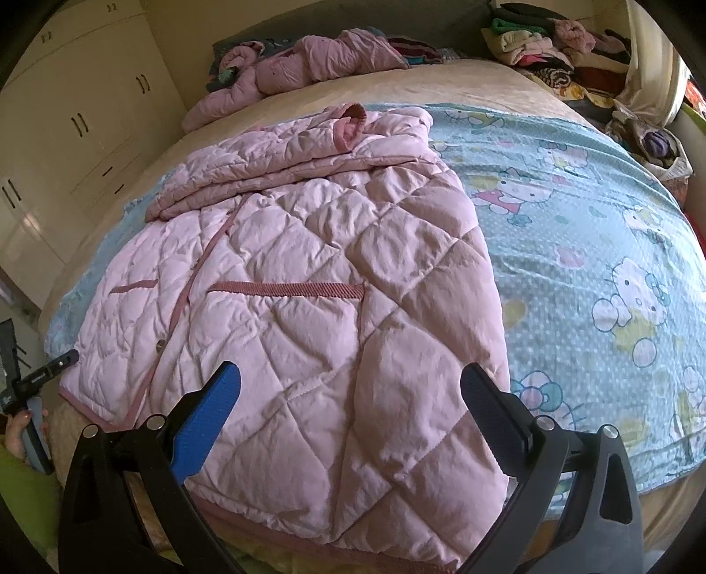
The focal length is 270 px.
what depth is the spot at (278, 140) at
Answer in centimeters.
The depth is 31.8 centimeters.

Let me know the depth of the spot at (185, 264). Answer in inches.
It's about 10.3 inches away.

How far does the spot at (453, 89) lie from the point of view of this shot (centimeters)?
Roughly 60.0 centimeters.

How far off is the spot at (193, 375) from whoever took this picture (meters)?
Depth: 0.162 meters.

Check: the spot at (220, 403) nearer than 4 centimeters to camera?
no

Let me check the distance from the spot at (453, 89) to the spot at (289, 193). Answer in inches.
About 26.8 inches apart.

